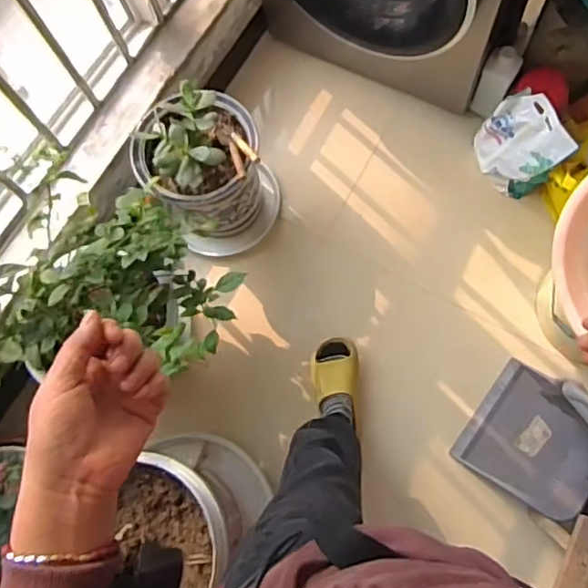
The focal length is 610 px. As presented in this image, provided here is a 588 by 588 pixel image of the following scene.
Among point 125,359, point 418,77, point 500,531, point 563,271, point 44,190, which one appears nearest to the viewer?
point 125,359

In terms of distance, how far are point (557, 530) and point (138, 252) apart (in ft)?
3.170

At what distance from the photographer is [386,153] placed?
1495mm

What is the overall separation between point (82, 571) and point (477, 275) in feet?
3.822

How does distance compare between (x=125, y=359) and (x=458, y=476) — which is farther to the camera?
(x=458, y=476)

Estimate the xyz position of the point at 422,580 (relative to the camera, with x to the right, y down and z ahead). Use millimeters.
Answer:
(81, 177, 391)

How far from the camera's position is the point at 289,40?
158.8cm

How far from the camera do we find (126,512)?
1016mm

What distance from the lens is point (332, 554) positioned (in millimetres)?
494

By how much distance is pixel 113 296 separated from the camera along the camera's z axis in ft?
3.729

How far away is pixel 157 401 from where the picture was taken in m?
0.463

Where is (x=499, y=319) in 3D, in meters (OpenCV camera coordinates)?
(0.470, 0.059, 1.374)

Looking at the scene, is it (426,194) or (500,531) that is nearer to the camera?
(500,531)

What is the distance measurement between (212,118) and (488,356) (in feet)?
2.605

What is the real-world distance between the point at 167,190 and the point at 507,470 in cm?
91.5

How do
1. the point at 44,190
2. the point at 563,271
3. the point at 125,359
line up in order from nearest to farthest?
the point at 125,359 < the point at 563,271 < the point at 44,190

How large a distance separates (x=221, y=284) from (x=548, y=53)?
86.4cm

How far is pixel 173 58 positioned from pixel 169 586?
48.11 inches

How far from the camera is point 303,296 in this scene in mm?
1469

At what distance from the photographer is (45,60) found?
1.220 m

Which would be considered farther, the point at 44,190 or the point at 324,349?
the point at 324,349

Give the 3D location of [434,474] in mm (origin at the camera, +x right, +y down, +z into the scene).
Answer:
(302, 385, 1327)

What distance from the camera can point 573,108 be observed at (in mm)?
1400
